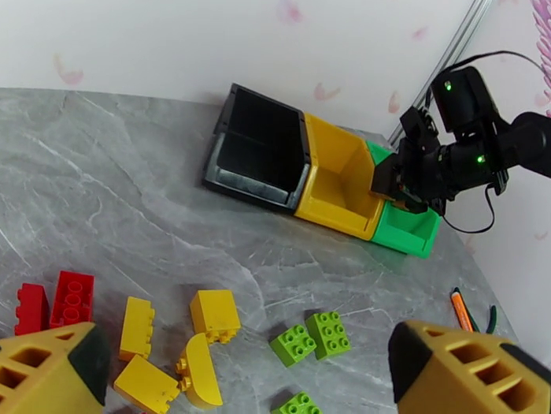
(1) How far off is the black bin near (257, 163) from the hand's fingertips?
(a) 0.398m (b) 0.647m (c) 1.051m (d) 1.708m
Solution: (a)
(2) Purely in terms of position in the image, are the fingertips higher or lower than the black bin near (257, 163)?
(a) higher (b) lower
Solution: (b)
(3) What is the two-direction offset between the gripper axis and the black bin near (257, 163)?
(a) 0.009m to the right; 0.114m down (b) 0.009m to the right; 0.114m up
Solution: (a)
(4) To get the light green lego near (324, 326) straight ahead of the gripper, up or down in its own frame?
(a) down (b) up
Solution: (a)
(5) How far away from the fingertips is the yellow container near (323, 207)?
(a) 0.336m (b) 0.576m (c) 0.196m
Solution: (a)
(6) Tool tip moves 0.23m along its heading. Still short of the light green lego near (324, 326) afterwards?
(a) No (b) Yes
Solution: (a)
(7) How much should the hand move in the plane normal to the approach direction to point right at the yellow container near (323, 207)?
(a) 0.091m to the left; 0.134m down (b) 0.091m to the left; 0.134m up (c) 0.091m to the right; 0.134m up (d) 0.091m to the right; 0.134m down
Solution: (d)
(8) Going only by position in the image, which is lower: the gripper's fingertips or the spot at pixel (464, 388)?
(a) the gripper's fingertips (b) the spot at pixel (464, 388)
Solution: (b)
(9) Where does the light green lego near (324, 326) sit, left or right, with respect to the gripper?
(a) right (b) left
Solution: (a)
